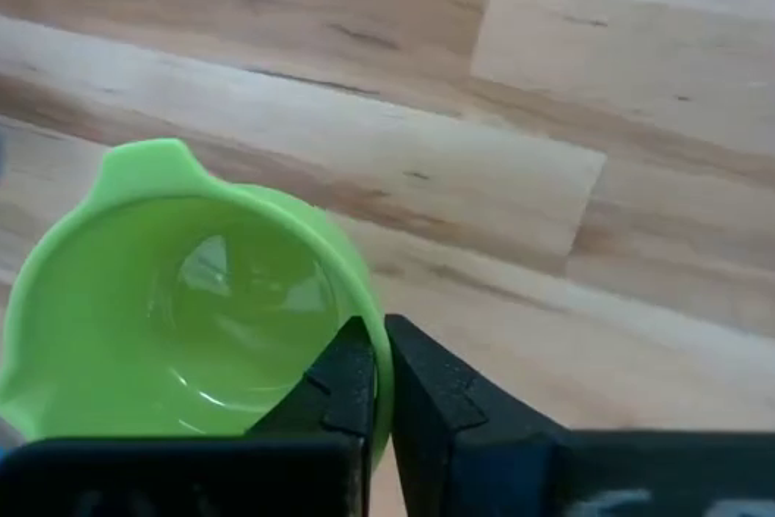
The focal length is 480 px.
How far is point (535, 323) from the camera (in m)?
0.172
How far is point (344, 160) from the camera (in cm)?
17.9
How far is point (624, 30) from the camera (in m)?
0.143
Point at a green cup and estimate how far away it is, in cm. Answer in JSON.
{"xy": [190, 288], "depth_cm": 14.1}
